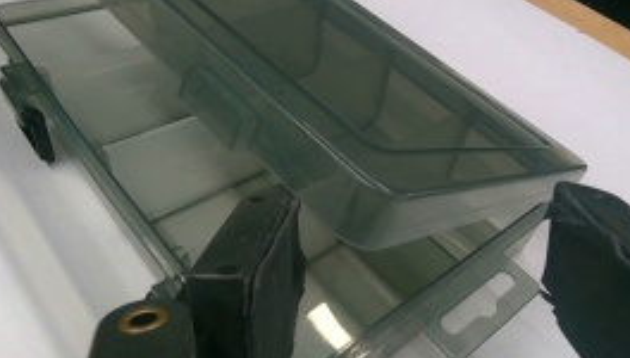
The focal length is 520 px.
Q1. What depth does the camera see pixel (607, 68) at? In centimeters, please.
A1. 33 centimeters

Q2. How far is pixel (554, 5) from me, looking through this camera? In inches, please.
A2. 17 inches

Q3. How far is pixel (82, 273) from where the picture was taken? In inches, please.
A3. 7 inches

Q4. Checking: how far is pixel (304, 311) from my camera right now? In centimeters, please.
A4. 18 centimeters

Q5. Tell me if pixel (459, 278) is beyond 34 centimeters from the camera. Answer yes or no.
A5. no

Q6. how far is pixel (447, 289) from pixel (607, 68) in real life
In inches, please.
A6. 10 inches

